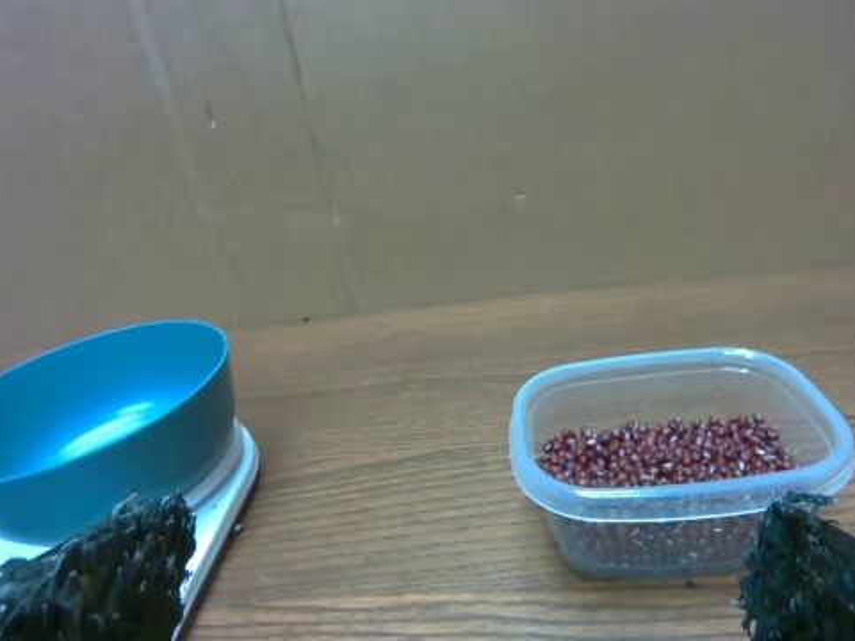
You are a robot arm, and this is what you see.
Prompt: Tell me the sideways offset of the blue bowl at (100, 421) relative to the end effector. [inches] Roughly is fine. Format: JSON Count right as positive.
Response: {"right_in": -11}

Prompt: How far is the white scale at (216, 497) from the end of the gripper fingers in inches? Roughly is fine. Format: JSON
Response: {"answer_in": 13}

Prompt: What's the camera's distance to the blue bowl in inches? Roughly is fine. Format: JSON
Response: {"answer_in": 16}

